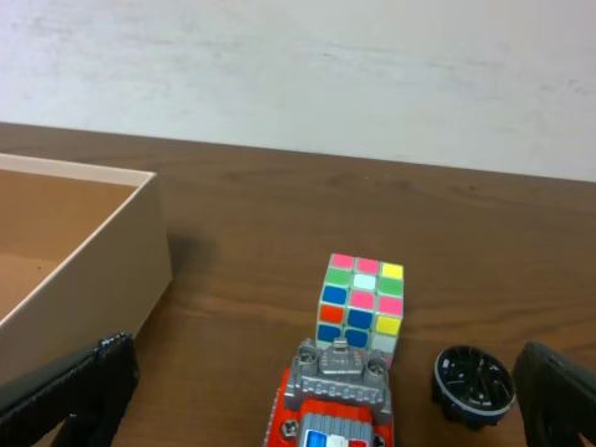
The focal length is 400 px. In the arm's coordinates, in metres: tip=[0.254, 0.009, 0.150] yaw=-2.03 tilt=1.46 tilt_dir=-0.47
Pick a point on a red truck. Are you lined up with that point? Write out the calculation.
Red truck: at (335, 404)
Going straight down, the gripper lands: below the picture
Gap right in the picture ~ 0.010 m
Gap up in the picture ~ 0.057 m
Picture right, in the arm's axes = (cos(yaw), sin(yaw)) = (cos(-2.03), sin(-2.03)) = (-0.443, -0.896)
Picture up, in the arm's axes = (-sin(yaw), cos(yaw)) = (0.896, -0.443)
Move = gap right * picture right + gap up * picture up = 0.010 * (-0.443, -0.896) + 0.057 * (0.896, -0.443) = (0.047, -0.034) m
Goal = tip + move = (0.254, 0.009) + (0.047, -0.034) = (0.301, -0.025) m
Distance to move = sqrt(0.047**2 + (-0.034)**2) = 0.058 m
Lined up (within 0.02 m)? 0.058 >= 0.02, so no
